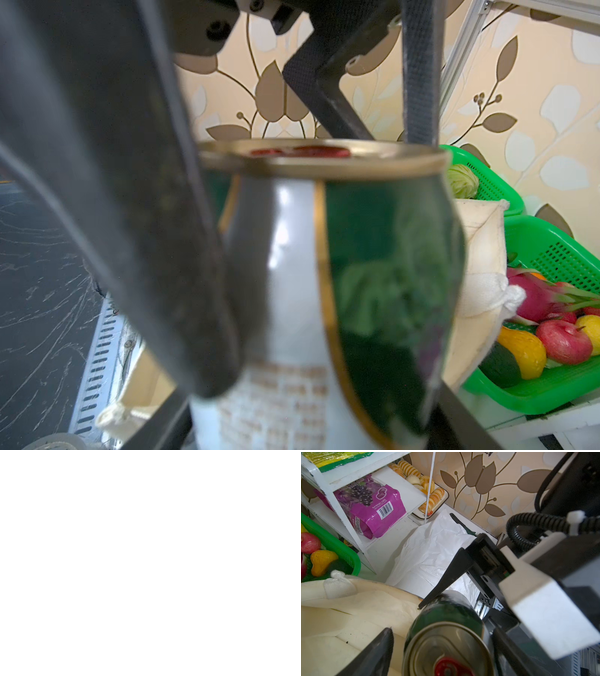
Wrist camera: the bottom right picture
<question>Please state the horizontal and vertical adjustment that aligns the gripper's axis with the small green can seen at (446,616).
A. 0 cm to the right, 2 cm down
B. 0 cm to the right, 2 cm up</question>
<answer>B.</answer>
